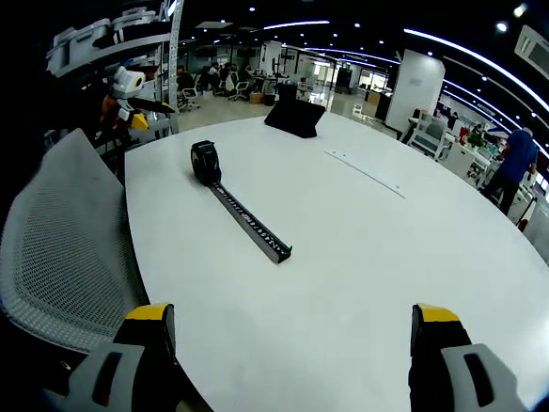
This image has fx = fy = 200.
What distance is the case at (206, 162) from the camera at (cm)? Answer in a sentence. In camera coordinates, the case at (206, 162) has a depth of 39.3 cm.
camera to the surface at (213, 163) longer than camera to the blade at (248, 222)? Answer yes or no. Yes
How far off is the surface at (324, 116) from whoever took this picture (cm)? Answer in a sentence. The distance from the camera to the surface at (324, 116) is 104.9 cm.
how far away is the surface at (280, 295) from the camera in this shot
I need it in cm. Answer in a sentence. From the viewpoint of this photo, the surface at (280, 295) is 24.6 cm away.
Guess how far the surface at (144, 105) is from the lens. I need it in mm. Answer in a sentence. The distance between the lens and the surface at (144, 105) is 373 mm.
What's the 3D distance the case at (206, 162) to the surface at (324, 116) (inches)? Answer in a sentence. The real-world distance between the case at (206, 162) and the surface at (324, 116) is approximately 35.2 in.
